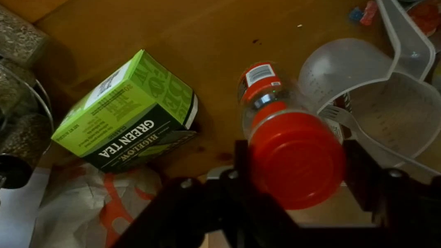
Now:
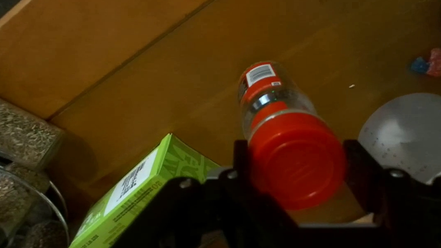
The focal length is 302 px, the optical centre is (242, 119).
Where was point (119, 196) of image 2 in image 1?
[97, 95]
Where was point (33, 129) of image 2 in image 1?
[22, 30]
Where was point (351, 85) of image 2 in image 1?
[299, 25]
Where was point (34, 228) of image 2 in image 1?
[23, 118]
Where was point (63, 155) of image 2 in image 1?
[47, 58]
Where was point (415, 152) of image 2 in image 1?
[330, 80]
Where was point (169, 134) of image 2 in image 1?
[141, 50]
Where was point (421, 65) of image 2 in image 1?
[357, 14]
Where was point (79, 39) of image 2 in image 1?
out of view
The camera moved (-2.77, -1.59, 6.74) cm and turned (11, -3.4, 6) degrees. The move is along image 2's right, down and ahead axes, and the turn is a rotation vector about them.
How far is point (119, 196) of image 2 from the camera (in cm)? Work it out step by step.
Same point in image 1: (97, 95)
Lens distortion: small
Corrected for the turn = (97, 95) rotated by (-11, 3.4, -6) degrees = (119, 167)
Disparity in y = 167 − 196 = -29 px
Pixels from centre = 167 − 119 = 48 px
Depth = (focal length × move down − pixels from centre × move ahead) ÷ disparity = (302 × (-1.59) − 48 × 6.74) ÷ (-29) = (-480.18 − 323.52) ÷ (-29) = -803.7 ÷ (-29) = 27.7 cm
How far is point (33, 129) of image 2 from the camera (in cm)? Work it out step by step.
Same point in image 1: (22, 30)
Lens distortion: small
Corrected for the turn = (22, 30) rotated by (-11, 3.4, -6) degrees = (50, 113)
Disparity in x = 50 − 33 = 17 px
Pixels from centre = 50 − 242 = -192 px
Depth = (focal length × move right − pixels from centre × move ahead) ÷ disparity = (302 × (-2.77) − (-192) × 6.74) ÷ 17 = (-836.54 − (-1294.08)) ÷ 17 = 457.54 ÷ 17 = 26.9 cm
